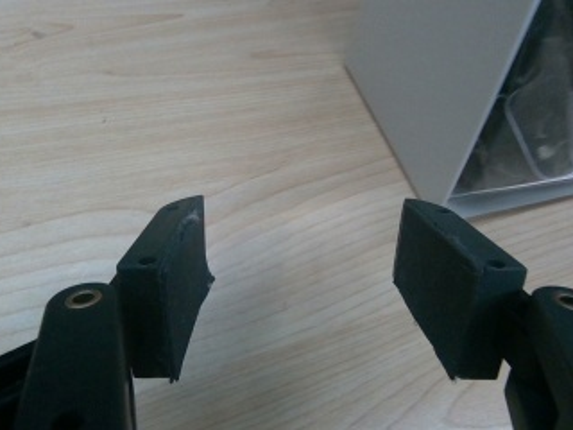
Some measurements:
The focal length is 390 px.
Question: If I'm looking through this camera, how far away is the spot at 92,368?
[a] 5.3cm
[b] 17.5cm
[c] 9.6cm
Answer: [a]

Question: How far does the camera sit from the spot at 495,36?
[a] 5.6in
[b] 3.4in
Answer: [a]

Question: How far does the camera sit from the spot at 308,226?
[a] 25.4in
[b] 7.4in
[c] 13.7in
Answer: [b]

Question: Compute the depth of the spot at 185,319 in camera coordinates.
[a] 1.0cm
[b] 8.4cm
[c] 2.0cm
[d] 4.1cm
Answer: [b]

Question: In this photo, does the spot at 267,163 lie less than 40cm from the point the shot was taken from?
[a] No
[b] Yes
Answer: [b]

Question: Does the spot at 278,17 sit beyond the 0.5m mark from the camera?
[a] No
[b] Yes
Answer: [a]

